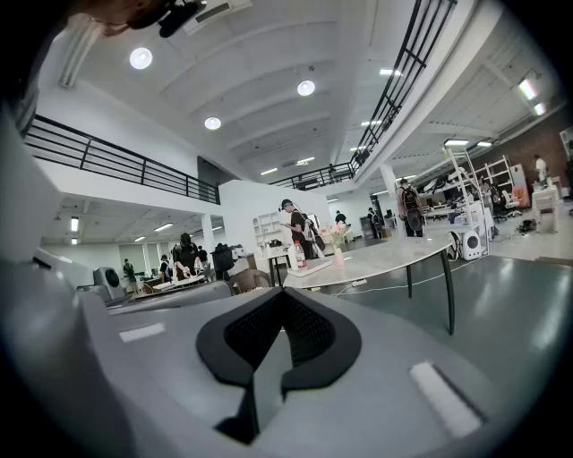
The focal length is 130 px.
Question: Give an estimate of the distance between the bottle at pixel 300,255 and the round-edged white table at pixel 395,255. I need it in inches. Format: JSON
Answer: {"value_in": 24.9}

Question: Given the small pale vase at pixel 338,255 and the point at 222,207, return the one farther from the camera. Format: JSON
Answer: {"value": "point at 222,207"}

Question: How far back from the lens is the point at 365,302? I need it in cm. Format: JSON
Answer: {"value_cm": 140.4}

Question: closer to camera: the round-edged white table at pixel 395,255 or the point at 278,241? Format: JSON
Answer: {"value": "round-edged white table at pixel 395,255"}

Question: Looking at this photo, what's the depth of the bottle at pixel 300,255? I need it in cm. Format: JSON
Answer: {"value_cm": 91.7}

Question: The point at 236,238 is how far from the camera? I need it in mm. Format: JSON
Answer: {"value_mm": 4698}

